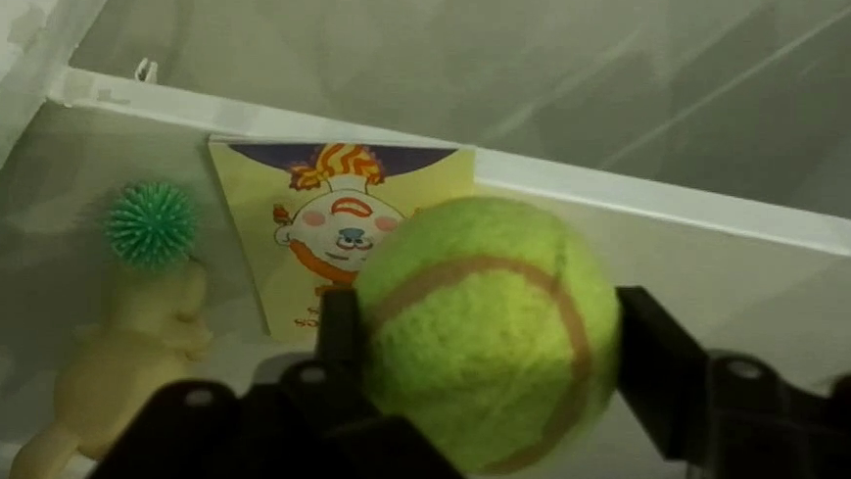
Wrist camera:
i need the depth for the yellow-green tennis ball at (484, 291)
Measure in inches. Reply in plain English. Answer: In this image, the depth of the yellow-green tennis ball at (484, 291) is roughly 5.9 in.
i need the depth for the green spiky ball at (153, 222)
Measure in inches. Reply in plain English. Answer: In this image, the depth of the green spiky ball at (153, 222) is roughly 11.5 in.
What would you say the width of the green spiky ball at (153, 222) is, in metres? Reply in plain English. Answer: Width-wise, the green spiky ball at (153, 222) comes in at 0.036 m.
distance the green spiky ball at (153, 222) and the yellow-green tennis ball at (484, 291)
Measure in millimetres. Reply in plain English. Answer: From the green spiky ball at (153, 222) to the yellow-green tennis ball at (484, 291) it is 180 mm.
